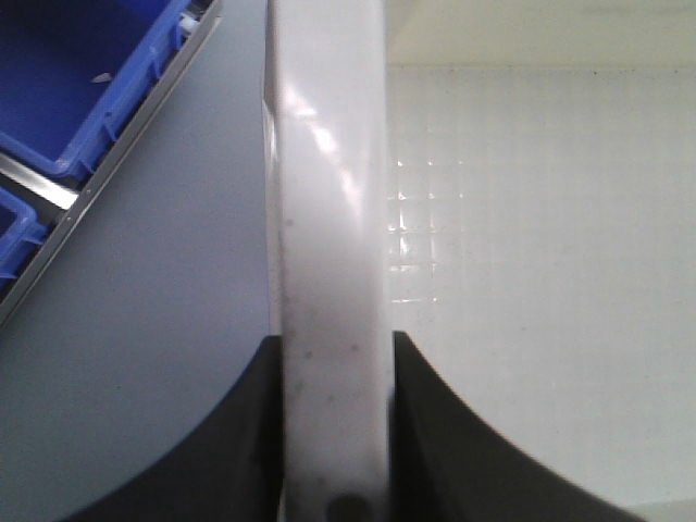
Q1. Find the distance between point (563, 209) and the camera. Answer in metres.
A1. Approx. 0.292 m.

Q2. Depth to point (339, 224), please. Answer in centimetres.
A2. Approx. 8.3 cm.

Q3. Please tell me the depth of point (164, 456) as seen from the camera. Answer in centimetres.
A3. Approx. 7.6 cm.

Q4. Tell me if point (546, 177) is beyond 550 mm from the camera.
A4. No.

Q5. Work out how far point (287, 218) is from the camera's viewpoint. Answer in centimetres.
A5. Approx. 8.3 cm.

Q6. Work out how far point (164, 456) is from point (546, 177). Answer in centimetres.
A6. Approx. 26.7 cm.

